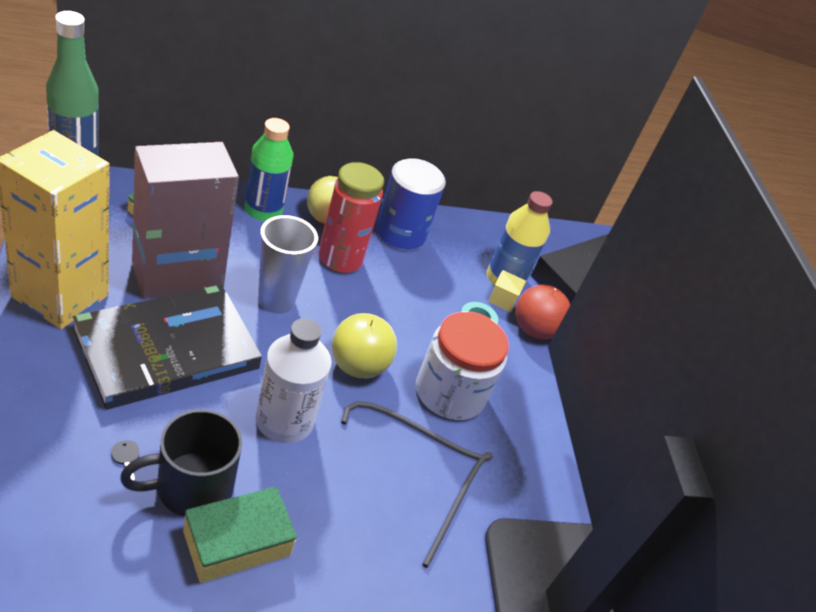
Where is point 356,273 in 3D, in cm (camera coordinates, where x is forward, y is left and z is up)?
(114.4, 6.9, 4.4)

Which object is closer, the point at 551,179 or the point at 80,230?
the point at 80,230

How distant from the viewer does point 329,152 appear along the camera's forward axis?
1.587 metres

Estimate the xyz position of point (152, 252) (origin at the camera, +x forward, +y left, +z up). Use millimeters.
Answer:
(971, 291, 61)

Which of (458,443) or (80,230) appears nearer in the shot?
(80,230)

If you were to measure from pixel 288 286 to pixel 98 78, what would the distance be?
0.655m

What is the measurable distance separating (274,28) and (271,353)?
2.409 feet

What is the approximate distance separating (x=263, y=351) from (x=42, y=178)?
0.312 m

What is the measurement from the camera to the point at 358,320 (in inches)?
38.79

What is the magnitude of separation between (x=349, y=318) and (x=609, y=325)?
1.001ft

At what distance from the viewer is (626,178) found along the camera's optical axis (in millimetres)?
3162

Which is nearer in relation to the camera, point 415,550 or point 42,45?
point 415,550

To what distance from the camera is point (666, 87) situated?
3782 millimetres

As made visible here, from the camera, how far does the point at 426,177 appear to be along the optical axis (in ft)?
3.762

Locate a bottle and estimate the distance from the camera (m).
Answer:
(269, 172), 1.114 m

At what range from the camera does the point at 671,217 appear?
2.507ft

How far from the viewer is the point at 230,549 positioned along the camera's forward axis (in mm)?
785

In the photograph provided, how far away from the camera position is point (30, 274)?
0.926m
